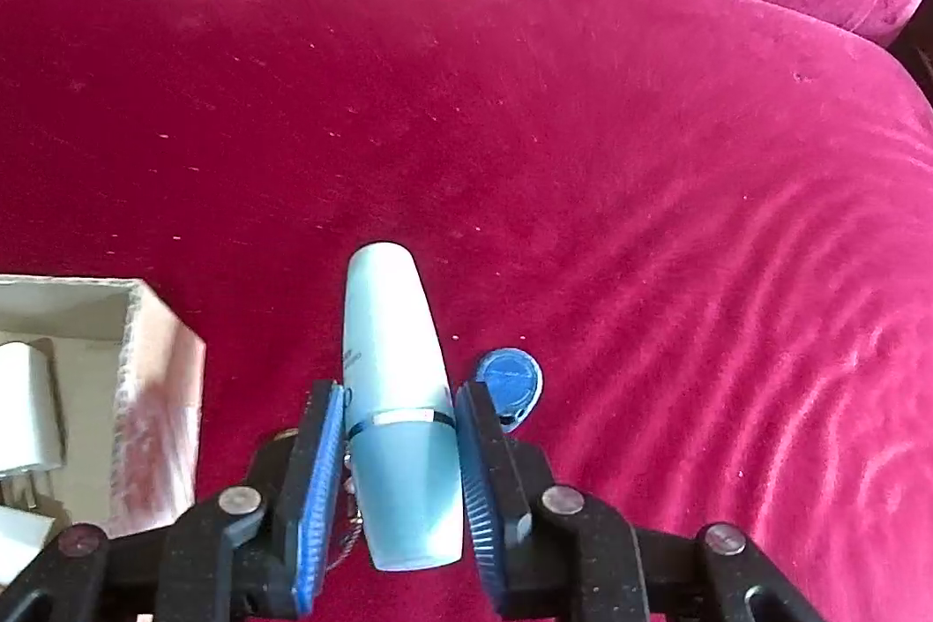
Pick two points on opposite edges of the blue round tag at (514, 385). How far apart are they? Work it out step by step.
True size ≈ 2.9 cm
Opposite edges: (492, 350), (531, 412)
Size in pixels = sqrt((531 - 492)^2 + (412 - 350)^2) = 73 px
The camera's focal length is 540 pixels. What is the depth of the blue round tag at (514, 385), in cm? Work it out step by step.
Depth = focal length * true size / size in pixels = 540 * 2.9 / 73 = 21.5 cm
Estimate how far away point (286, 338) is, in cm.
21.0
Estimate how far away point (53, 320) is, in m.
0.18
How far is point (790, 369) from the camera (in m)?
0.21
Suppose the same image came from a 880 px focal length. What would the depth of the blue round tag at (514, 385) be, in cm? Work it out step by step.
Depth = focal length * true size / size in pixels = 880 * 2.9 / 73 = 35.0 cm
